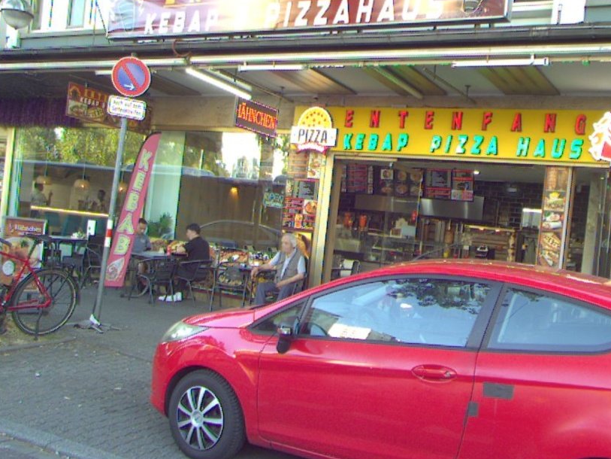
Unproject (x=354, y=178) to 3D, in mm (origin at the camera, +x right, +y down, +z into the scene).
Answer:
(975, -971, 14724)

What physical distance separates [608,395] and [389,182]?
35.5 ft

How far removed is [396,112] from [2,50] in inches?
264

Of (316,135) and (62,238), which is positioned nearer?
(316,135)

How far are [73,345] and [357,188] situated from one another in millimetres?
8066

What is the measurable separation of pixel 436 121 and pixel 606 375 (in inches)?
275

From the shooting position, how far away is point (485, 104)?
392 inches

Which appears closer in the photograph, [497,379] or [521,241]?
[497,379]

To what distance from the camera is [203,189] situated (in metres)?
13.8

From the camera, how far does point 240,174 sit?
12416 mm

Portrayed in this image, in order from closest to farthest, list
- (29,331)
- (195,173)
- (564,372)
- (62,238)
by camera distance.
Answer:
(564,372)
(29,331)
(195,173)
(62,238)

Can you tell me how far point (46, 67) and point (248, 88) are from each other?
10.00 ft

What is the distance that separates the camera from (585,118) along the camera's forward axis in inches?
361

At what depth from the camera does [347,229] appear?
15.1 meters

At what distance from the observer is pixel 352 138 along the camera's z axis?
10.9 metres

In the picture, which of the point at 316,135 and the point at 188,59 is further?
the point at 316,135

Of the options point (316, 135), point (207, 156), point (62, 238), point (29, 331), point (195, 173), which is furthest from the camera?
point (62, 238)

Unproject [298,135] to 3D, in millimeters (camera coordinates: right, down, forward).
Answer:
(-96, -1375, 11423)

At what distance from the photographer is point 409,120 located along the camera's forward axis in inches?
414

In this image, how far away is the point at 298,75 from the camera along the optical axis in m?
10.2

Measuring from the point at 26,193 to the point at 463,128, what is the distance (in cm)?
940

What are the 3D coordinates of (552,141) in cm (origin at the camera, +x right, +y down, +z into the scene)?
(317, -109, 942)

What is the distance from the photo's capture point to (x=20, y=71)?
12006 mm
